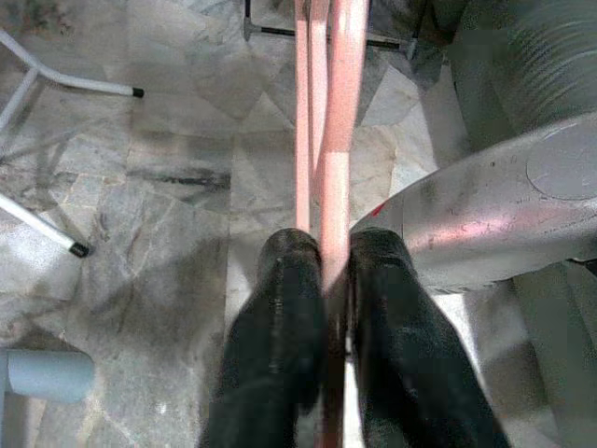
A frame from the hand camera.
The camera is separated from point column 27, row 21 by 111.2 centimetres.
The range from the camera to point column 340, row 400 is 7.7 centimetres.
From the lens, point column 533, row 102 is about 71.5 centimetres away.
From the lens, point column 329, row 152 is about 7.9 centimetres away.
